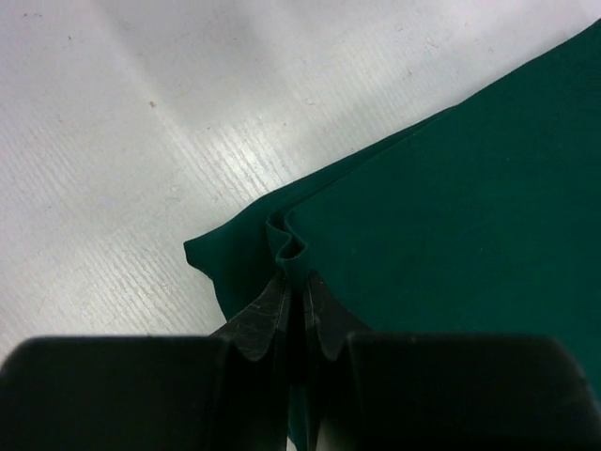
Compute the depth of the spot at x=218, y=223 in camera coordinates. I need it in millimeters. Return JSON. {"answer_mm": 198}
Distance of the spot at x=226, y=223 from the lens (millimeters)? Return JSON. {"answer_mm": 182}
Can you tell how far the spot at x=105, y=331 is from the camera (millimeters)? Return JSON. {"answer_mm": 189}
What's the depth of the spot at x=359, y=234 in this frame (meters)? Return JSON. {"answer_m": 0.180}
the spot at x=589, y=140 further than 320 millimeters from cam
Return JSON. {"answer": false}
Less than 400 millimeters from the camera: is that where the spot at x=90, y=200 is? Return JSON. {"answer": true}
